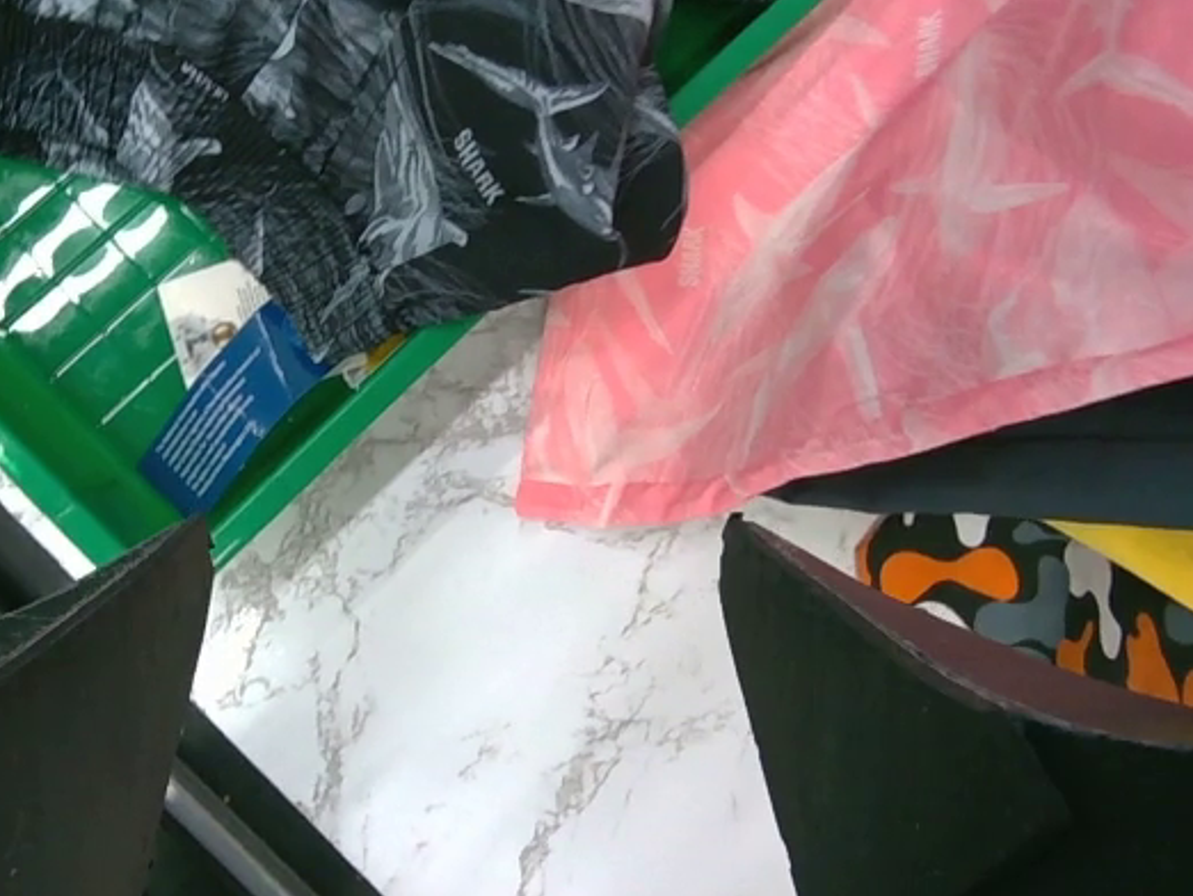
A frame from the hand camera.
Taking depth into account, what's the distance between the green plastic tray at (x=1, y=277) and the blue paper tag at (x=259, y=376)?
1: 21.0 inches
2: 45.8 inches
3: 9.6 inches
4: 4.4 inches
4

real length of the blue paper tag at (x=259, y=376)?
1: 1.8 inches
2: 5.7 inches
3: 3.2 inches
3

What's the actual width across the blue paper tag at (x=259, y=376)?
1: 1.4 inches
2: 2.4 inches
1

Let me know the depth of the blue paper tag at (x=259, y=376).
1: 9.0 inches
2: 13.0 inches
2

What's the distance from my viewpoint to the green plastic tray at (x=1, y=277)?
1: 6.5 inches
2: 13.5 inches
2

